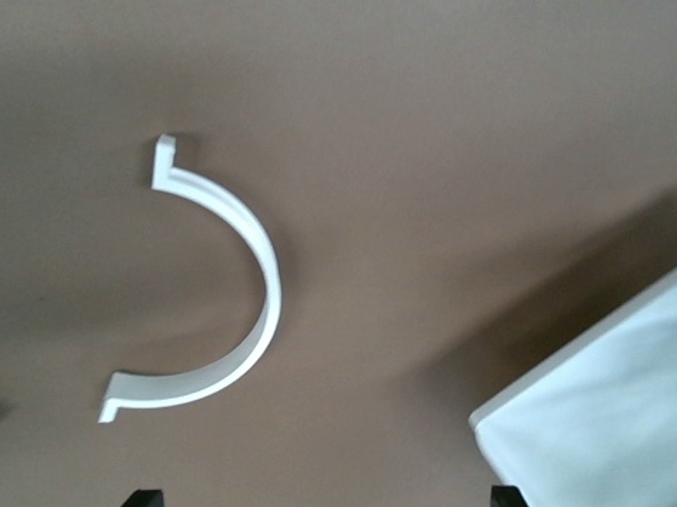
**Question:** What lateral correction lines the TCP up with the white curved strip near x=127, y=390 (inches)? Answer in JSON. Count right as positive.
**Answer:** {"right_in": -5.9}

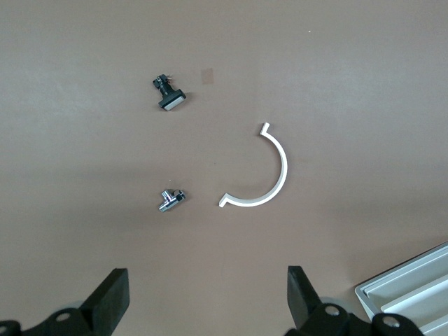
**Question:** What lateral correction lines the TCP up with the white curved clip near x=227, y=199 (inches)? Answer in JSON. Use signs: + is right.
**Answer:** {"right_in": 0.5}

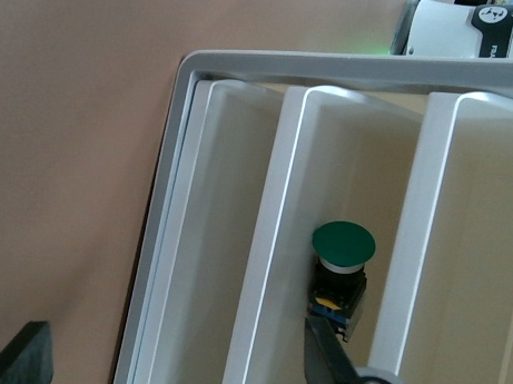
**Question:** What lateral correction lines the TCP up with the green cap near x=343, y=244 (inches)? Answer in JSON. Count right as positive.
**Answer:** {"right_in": 3.7}

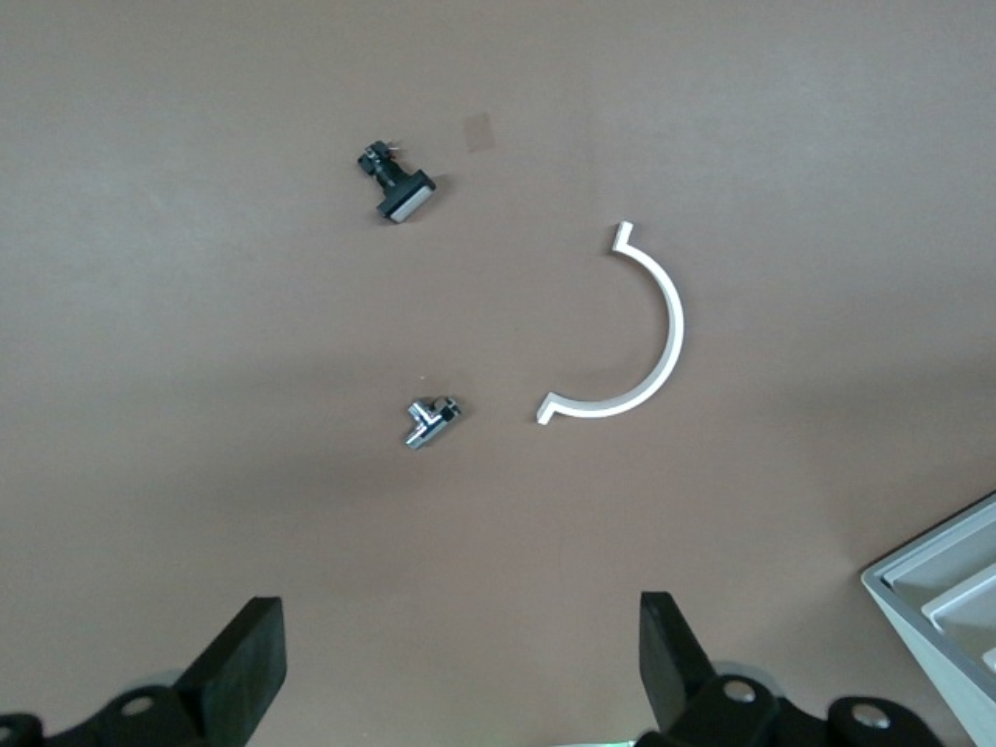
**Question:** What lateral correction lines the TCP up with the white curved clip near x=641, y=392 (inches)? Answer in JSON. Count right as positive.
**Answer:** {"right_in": 5.4}

